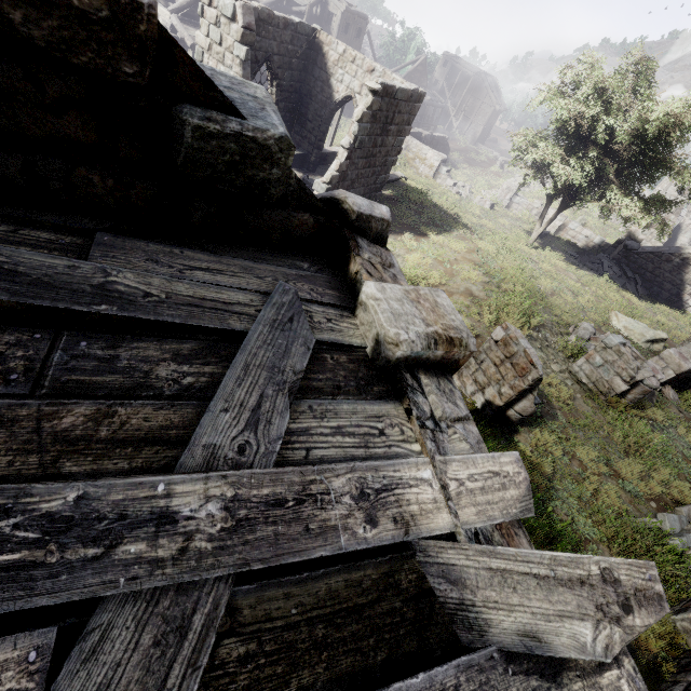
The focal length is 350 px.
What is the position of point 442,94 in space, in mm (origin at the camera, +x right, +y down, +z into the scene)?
(17131, -44502, 61250)

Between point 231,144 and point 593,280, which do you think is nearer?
point 231,144

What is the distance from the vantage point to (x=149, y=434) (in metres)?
1.50

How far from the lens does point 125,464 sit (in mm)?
1393

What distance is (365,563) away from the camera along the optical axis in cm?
148

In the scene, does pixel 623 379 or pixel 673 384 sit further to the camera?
pixel 673 384

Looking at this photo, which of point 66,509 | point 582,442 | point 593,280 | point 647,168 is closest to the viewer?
point 66,509

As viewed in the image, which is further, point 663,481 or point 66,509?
point 663,481

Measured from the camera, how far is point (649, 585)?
5.06ft

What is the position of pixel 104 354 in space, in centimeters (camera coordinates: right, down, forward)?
(-116, 4, 167)

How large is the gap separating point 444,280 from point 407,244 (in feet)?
9.18

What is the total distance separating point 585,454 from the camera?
7.36m

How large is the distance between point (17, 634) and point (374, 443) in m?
1.44

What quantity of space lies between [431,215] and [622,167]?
10.8 metres

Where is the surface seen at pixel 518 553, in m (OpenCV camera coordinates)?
(0.80, 0.96, 1.60)

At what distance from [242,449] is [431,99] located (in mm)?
58378

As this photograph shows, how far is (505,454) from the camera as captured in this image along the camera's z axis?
2.19 meters

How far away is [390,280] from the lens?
2883 millimetres

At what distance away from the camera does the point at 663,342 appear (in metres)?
15.2

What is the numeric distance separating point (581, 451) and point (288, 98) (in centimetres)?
1781

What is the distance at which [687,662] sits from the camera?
4320 mm

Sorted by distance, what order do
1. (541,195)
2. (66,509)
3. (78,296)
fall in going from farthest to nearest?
(541,195), (78,296), (66,509)

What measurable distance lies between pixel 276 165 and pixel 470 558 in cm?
246
